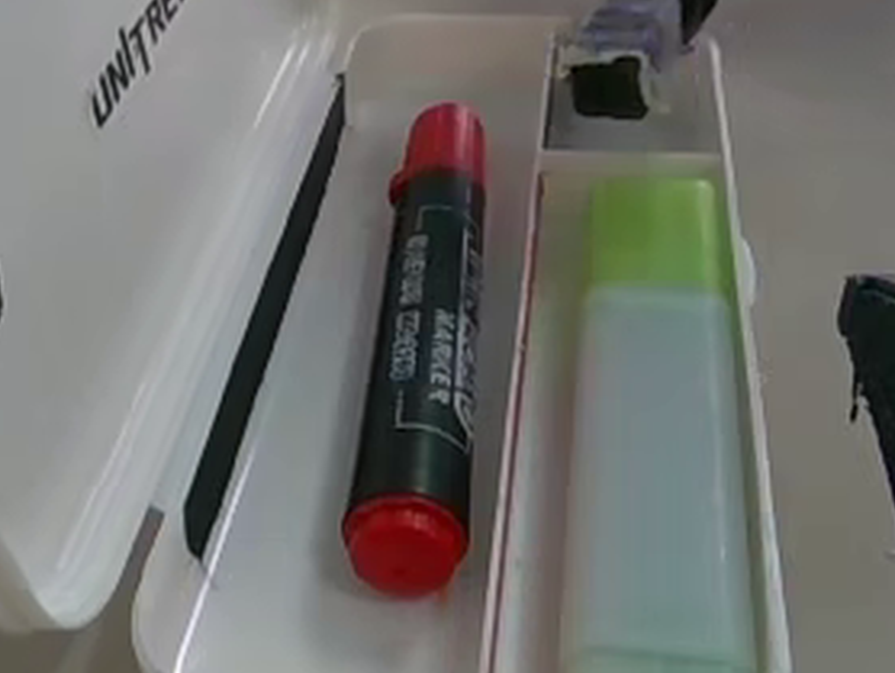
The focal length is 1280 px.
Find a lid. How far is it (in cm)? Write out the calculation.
Location: (655, 230)
Edge pixels: (590, 235), (722, 235)
Apparent span = 722 - 590 = 132 px
Actual span ≈ 2.5 cm
Depth = focal length * actual span / apparent span = 1280 * 2.5 / 132 = 24.2 cm
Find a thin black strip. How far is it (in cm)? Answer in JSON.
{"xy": [249, 371], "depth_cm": 22.3}
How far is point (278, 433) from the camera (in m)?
0.211
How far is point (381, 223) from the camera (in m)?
0.259
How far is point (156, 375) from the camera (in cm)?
22.1
